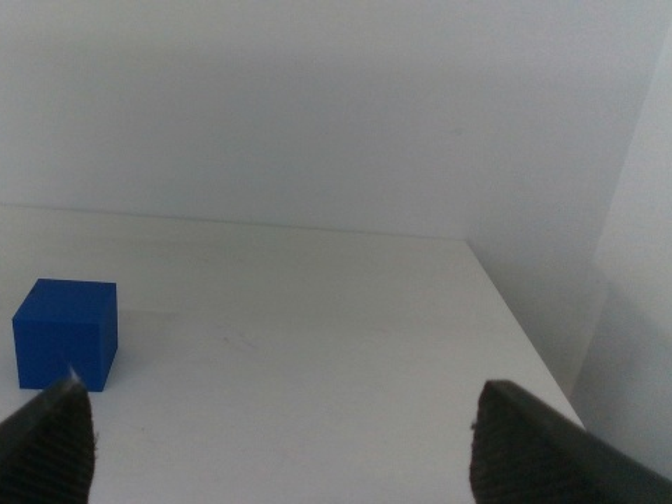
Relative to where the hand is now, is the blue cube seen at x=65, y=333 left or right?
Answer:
Left.
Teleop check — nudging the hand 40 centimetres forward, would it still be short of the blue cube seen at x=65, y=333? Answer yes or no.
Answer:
No.
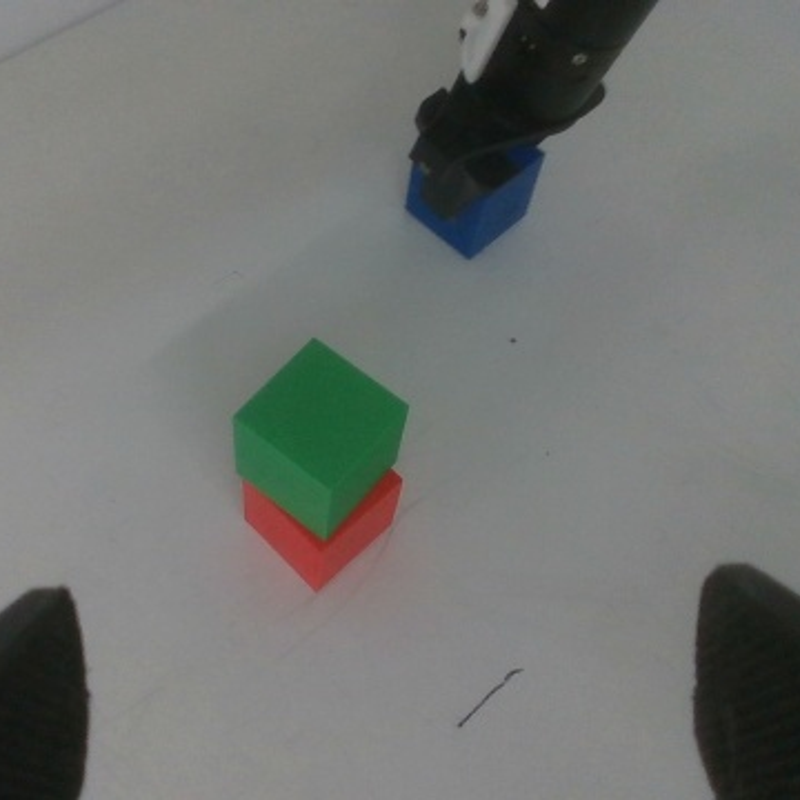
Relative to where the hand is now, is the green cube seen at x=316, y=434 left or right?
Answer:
Left.
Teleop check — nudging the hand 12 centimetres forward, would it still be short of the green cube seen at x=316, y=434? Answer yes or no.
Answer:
Yes.
